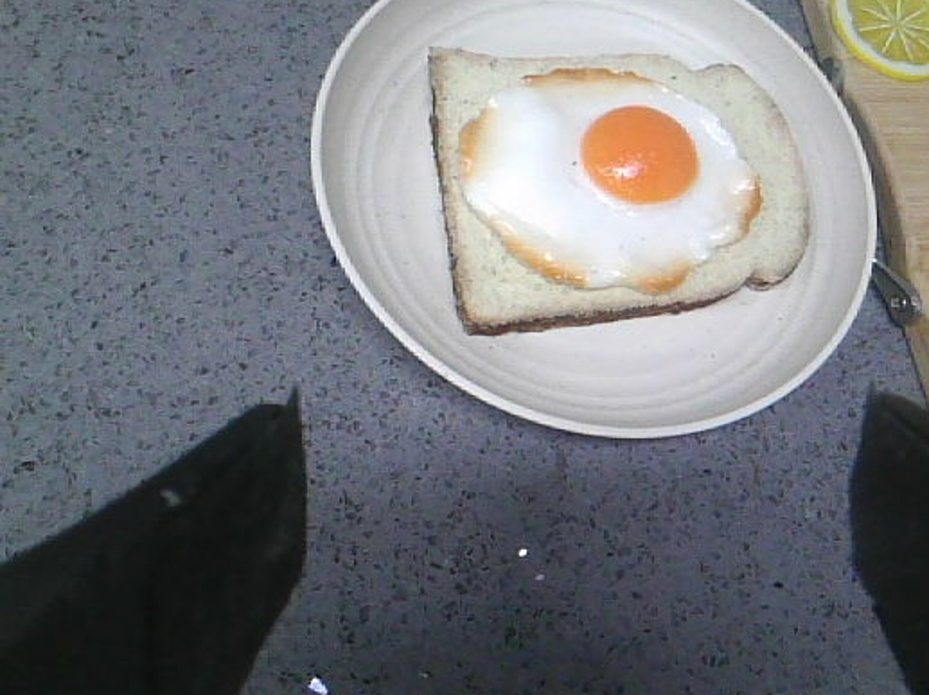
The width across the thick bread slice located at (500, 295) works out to 135 millimetres.
